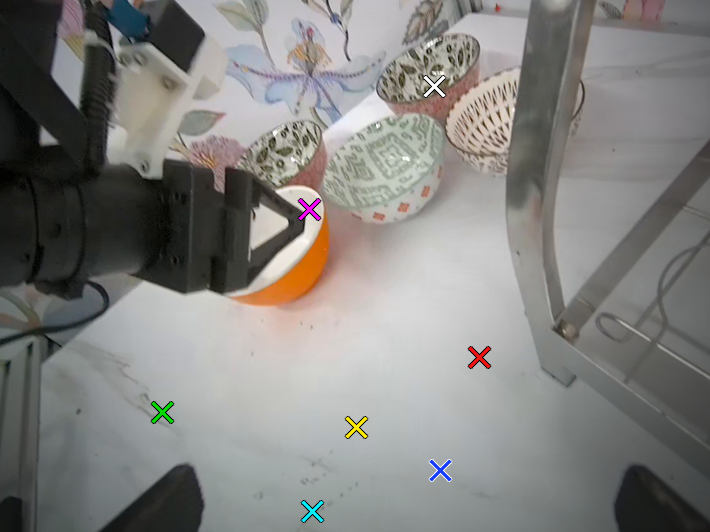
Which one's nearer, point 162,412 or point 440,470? Point 440,470.
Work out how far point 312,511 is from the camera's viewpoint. About 28.3 cm.
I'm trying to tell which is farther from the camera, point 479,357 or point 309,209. Point 309,209.
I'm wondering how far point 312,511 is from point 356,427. About 5.3 cm.
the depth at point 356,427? About 30.2 cm.
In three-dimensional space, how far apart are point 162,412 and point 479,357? About 28.1 cm.
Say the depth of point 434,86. About 49.3 cm.
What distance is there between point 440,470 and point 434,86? About 39.7 cm.
